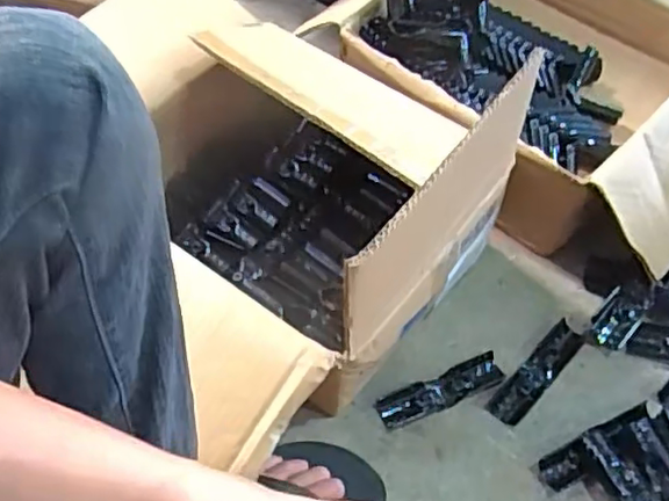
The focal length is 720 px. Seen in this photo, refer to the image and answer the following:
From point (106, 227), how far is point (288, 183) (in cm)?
44.2

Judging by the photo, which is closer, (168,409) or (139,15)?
(168,409)

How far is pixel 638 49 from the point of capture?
33.52 inches

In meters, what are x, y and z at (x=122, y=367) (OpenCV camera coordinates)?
(-0.127, 0.070, 0.426)

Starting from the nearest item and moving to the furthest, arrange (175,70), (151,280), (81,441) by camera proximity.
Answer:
(81,441) < (151,280) < (175,70)

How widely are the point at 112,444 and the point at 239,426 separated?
0.255m

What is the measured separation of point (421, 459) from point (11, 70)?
49.8cm

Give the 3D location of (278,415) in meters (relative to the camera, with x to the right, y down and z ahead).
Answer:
(-0.045, 0.133, 0.580)

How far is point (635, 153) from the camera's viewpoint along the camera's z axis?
0.709 m

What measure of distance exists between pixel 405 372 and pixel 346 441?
3.62 inches

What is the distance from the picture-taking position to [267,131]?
837 millimetres

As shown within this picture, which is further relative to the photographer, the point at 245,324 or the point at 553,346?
the point at 553,346

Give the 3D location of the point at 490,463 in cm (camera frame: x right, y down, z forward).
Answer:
(14.3, 19.5, 67.2)

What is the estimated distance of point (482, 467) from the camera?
0.669m

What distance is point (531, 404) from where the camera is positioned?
70.2 cm

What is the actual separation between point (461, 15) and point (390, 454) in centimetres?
47.5

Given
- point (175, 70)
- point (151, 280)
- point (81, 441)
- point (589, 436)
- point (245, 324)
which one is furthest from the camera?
point (175, 70)

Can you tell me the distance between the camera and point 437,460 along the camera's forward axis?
2.202ft

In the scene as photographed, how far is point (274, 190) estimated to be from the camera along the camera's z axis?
2.639ft

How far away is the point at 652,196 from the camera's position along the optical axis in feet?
2.359

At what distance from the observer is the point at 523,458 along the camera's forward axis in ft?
2.208

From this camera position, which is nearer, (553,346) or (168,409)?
(168,409)

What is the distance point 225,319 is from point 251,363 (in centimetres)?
4.2
